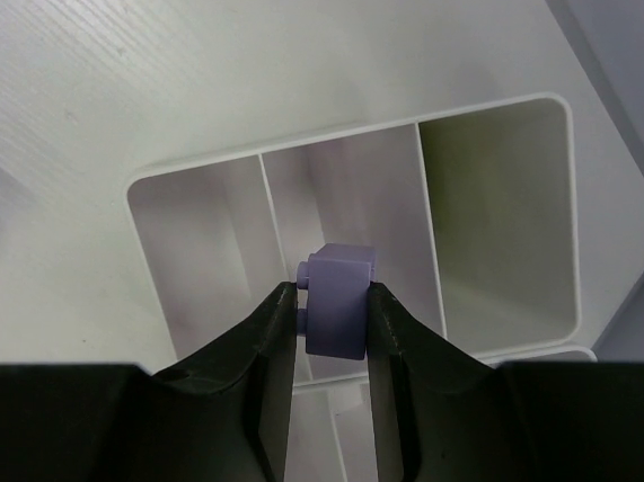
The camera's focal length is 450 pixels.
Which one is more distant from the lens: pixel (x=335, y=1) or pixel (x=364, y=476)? pixel (x=364, y=476)
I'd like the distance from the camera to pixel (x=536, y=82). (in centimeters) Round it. 31
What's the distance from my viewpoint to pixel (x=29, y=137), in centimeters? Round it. 20
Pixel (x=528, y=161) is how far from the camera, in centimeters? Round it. 17
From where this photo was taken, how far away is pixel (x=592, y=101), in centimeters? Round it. 33
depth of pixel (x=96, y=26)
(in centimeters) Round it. 20
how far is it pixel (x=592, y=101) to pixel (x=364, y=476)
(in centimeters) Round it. 33
